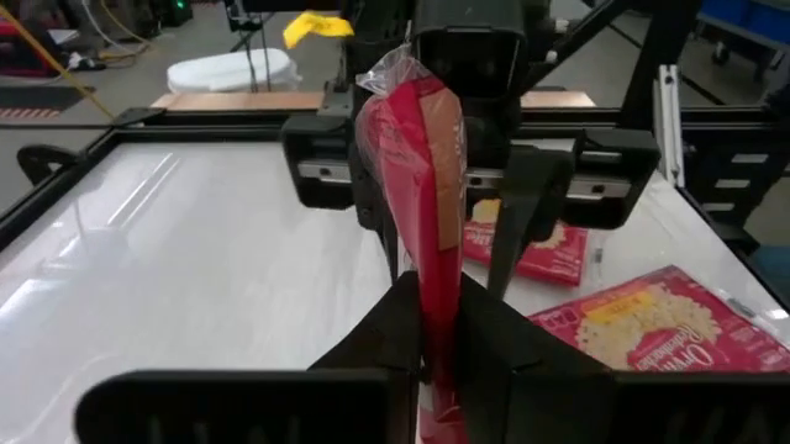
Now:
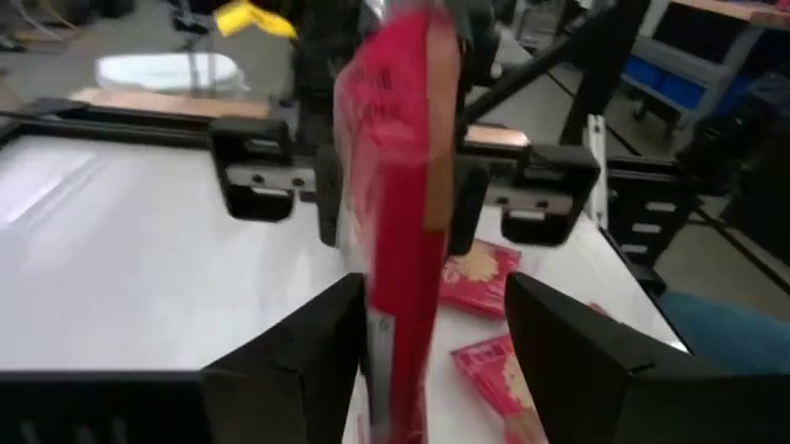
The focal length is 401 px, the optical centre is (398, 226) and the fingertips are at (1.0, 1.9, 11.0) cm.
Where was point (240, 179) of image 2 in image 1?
[309, 172]
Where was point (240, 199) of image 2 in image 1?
[309, 188]
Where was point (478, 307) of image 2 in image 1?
[545, 274]
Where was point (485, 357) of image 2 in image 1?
[556, 322]
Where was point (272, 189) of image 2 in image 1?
[338, 178]
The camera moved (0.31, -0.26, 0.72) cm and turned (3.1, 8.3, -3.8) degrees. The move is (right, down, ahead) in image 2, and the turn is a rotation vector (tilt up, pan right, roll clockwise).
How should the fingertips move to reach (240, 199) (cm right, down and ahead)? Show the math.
Same point in image 1: (309, 188)
Lens distortion: small
Corrected for the turn = (309, 188) rotated by (-3.1, -8.3, 3.8) degrees = (248, 201)
Disparity in x = 248 - 240 = 8 px, too small to triangulate
Depth by eye ~ 19.5 cm
Right of the camera = (x - centre x) * depth / focal length = (240 - 398) * 19.5 / 401 = -7.7 cm
Down from the camera = (y - centre y) * depth / focal length = (199 - 226) * 19.5 / 401 = -1.3 cm
From the fingertips = (right, down, depth) - fingertips = (-7.7, -1.3, 19.5) - (1.0, 1.9, 11.0) = (-8.7, -3.2, 8.5) cm
Would closing now pinch that exact spot? no
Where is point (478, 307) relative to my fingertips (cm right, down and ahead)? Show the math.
Same point in image 1: (545, 274)
Lens distortion: small
Corrected for the turn = (545, 274) rotated by (-3.1, -8.3, 3.8) degrees = (479, 301)
Disparity in y = 301 - 307 = -6 px, too small to triangulate
Depth by eye ~ 35.4 cm
Right of the camera = (x - centre x) * depth / focal length = (478 - 398) * 35.4 / 401 = 7.1 cm
Down from the camera = (y - centre y) * depth / focal length = (307 - 226) * 35.4 / 401 = 7.2 cm
From the fingertips = (right, down, depth) - fingertips = (7.1, 7.2, 35.4) - (1.0, 1.9, 11.0) = (6.1, 5.3, 24.4) cm
Would closing now pinch that exact spot? no
